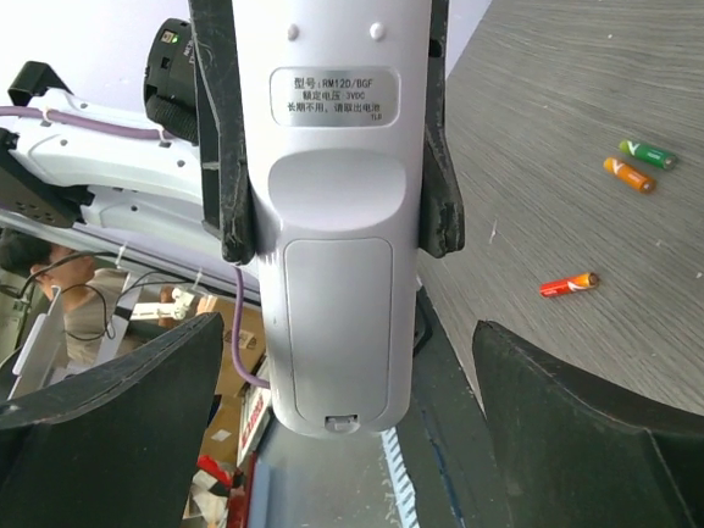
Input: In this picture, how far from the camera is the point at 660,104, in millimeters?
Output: Approximately 319 millimeters.
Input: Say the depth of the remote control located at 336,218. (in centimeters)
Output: It's roughly 11.6 centimeters from the lens.
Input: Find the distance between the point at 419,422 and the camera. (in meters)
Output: Roughly 0.433 meters from the viewpoint.
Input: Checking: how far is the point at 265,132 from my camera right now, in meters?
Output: I'd estimate 0.109 meters.
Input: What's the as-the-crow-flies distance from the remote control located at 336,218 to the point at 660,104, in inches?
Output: roughly 12.2 inches
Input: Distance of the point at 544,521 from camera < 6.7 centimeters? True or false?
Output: False.
